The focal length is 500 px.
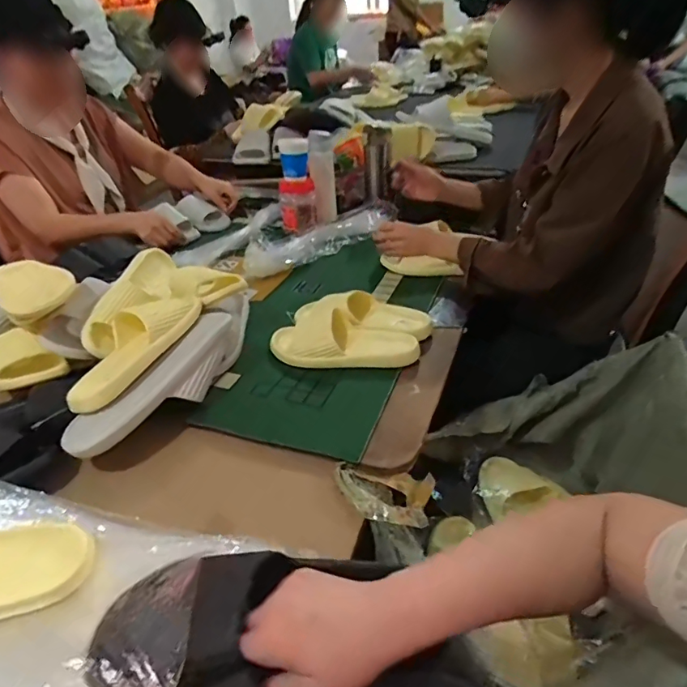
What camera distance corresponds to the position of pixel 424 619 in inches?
13.91

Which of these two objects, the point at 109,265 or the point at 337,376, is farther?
the point at 109,265

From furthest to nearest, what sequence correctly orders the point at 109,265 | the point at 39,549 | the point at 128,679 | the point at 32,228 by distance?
the point at 32,228
the point at 109,265
the point at 39,549
the point at 128,679

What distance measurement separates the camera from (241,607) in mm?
360

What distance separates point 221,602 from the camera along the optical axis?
0.362m

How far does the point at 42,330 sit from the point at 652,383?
0.977 metres

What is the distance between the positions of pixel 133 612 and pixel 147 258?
0.667 metres

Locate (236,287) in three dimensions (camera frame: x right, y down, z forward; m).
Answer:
(-0.184, -0.097, 0.861)

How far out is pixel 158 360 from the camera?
0.713 m

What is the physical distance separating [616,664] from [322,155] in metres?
1.161

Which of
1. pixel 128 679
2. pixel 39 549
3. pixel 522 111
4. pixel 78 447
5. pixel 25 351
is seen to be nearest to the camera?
pixel 128 679

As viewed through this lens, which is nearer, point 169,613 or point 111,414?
point 169,613

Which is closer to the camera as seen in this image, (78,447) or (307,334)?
(78,447)

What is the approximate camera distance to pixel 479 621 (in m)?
0.362

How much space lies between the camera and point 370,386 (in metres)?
0.757

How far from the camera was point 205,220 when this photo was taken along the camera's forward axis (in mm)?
1319

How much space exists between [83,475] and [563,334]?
947 millimetres

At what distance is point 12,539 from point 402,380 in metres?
0.504

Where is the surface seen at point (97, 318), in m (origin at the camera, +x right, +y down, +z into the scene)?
(-0.380, -0.038, 0.769)

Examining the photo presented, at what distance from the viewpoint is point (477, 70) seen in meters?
2.432

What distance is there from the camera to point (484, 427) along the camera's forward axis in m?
0.895

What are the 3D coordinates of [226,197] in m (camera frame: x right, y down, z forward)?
(-0.331, -0.414, 1.409)

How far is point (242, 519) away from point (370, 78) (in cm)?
260.8
